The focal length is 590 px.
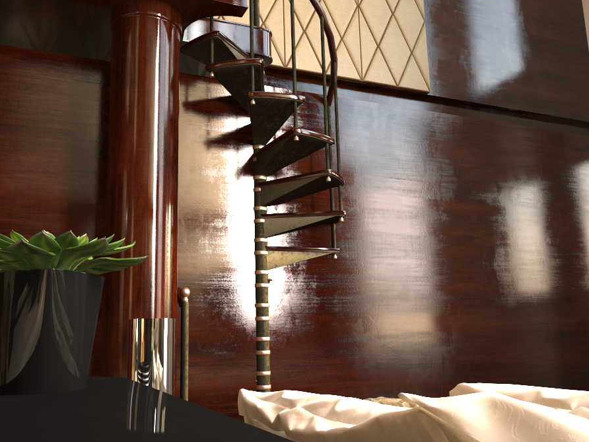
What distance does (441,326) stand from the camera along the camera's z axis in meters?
3.42

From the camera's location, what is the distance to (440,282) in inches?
137

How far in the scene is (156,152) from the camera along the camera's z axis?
251 centimetres

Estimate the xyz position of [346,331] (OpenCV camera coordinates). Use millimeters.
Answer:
(283, 597, 3157)

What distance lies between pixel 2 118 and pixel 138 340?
6.35 feet

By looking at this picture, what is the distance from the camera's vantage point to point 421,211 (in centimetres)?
351

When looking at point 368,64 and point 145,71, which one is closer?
point 145,71

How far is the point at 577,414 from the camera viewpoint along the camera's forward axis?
805 mm

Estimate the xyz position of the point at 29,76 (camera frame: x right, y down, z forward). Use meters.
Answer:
(-1.23, -0.67, 2.72)

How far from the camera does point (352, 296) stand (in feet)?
10.5

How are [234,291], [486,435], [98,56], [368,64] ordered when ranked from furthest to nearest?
1. [368,64]
2. [98,56]
3. [234,291]
4. [486,435]

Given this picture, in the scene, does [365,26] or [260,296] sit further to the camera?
[365,26]

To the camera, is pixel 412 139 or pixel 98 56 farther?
pixel 412 139

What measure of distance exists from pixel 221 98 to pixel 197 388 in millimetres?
1477

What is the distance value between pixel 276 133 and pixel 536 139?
1950mm

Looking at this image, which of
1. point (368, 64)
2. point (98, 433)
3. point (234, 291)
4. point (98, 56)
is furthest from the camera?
point (368, 64)

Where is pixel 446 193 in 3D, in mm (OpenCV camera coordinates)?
(939, -171, 3612)

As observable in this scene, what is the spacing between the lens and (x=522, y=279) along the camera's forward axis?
3736 millimetres

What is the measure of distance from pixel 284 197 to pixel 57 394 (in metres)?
2.38

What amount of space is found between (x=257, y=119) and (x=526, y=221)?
79.1 inches

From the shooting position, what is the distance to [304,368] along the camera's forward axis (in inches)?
119

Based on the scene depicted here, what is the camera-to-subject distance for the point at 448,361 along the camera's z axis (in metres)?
3.39

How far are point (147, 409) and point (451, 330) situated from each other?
315cm
